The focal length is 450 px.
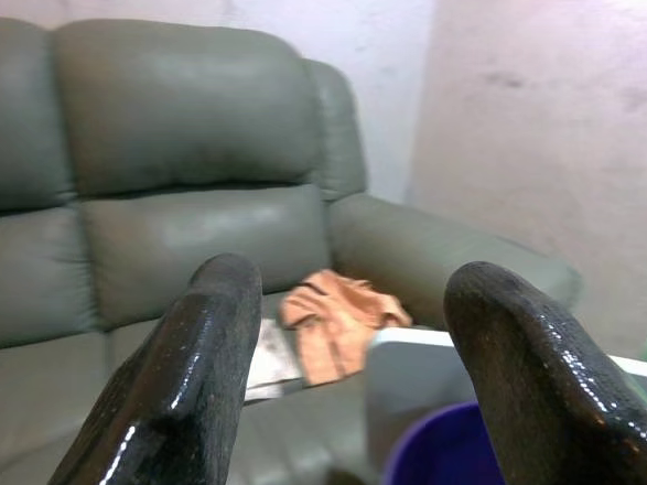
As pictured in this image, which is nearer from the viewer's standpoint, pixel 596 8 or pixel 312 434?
pixel 312 434

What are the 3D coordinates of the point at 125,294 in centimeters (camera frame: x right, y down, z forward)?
(-37.7, 10.0, 85.0)

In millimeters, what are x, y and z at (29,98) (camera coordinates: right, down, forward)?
(-529, -259, 800)

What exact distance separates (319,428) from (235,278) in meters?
0.576

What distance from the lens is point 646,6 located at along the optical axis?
89.9 centimetres

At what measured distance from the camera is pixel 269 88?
0.949m

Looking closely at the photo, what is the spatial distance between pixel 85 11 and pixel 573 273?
44.10 inches

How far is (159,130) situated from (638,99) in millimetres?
977

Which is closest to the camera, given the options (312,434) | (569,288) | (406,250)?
(312,434)

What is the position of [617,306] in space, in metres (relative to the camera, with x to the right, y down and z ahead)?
(0.663, 0.146, 1.000)

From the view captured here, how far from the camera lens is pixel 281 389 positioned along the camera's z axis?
0.708 meters

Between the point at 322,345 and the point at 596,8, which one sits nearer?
the point at 322,345

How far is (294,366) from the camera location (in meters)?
0.751

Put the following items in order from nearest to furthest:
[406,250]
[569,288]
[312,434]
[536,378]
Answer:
[536,378]
[312,434]
[569,288]
[406,250]

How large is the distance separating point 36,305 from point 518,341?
3.045 feet

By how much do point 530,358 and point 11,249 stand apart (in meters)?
0.948

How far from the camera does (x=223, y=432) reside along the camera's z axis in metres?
0.072

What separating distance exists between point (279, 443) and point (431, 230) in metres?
0.528

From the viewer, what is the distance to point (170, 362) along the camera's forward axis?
0.200 feet

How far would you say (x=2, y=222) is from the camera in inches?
31.96

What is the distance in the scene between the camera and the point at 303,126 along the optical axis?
1018 millimetres

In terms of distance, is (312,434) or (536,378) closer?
(536,378)

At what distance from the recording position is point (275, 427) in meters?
0.604
